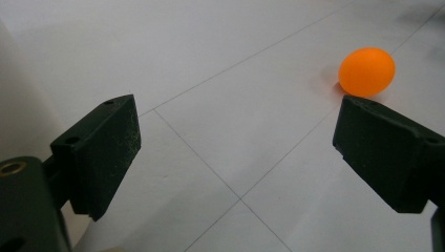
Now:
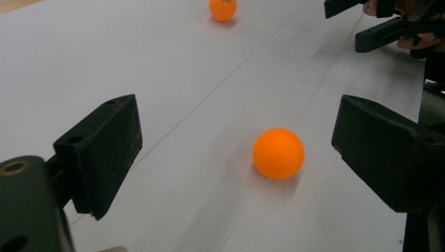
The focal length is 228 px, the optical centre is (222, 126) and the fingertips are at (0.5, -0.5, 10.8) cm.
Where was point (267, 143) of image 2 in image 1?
[356, 59]
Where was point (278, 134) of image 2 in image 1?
[369, 51]
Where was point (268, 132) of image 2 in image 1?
[358, 51]
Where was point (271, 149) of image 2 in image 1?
[361, 64]
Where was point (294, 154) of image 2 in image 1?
[384, 70]
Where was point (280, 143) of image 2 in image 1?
[371, 58]
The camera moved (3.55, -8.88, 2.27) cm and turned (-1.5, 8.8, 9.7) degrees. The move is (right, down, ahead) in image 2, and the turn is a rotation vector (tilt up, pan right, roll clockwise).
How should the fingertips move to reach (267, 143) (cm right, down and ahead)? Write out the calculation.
In image 1: (356, 59)
Lens distortion: small
With the camera's turn undone = (356, 59) rotated by (1.5, -8.8, -9.7) degrees = (301, 40)
Parallax in y = 40 - 143 = -103 px
Pixels from centre = 40 - 126 = -86 px
Depth = (focal length · move down - pixels from centre · move ahead) / parallax = (228 · (-8.88) - (-86) · 2.27) / (-103) = (-2024.64 - (-195.22)) / (-103) = -1829.42 / (-103) = 17.8 cm
Right of the camera = (x - centre x) · depth / focal length = (267 - 222) · 17.8 / 228 = 3.5 cm
Down from the camera = (y - centre y) · depth / focal length = (143 - 126) · 17.8 / 228 = 1.3 cm
Offset = (right, down, depth) - fingertips = (3.5, 1.3, 17.8) - (0.5, -0.5, 10.8) = (3.0, 1.8, 7.0) cm
Between the fingers? no
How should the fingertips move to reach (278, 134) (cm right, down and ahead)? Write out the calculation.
In image 1: (369, 51)
Lens distortion: small
With the camera's turn undone = (369, 51) rotated by (1.5, -8.8, -9.7) degrees = (311, 31)
Parallax in y = 31 - 134 = -103 px
Pixels from centre = 31 - 126 = -95 px
Depth = (focal length · move down - pixels from centre · move ahead) / parallax = (228 · (-8.88) - (-95) · 2.27) / (-103) = (-2024.64 - (-215.65)) / (-103) = -1808.99 / (-103) = 17.6 cm
Right of the camera = (x - centre x) · depth / focal length = (278 - 222) · 17.6 / 228 = 4.3 cm
Down from the camera = (y - centre y) · depth / focal length = (134 - 126) · 17.6 / 228 = 0.6 cm
Offset = (right, down, depth) - fingertips = (4.3, 0.6, 17.6) - (0.5, -0.5, 10.8) = (3.8, 1.1, 6.8) cm
Between the fingers? no
